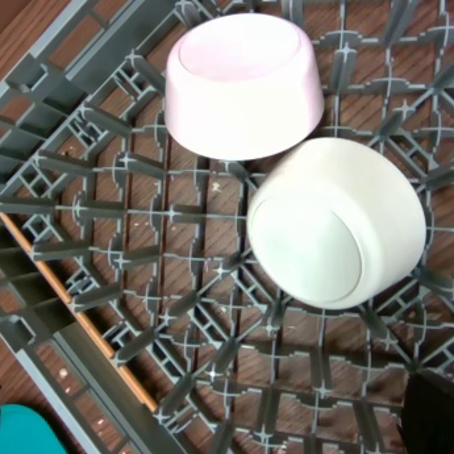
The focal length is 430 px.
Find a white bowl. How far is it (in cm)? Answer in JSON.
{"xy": [336, 216], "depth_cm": 24.8}
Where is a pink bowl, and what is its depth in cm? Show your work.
Pixel: (245, 91)
Endpoints: (167, 86), (320, 86)
Size in the image = 320 − 167 = 153 px
Physical size ≈ 10.1 cm
Depth = focal length × physical size / size in the image = 430 × 10.1 / 153 = 28.4 cm
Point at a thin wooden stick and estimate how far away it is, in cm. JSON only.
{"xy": [95, 333], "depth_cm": 39.3}
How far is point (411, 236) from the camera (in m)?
0.258
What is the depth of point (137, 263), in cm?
36.9
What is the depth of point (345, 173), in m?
0.251
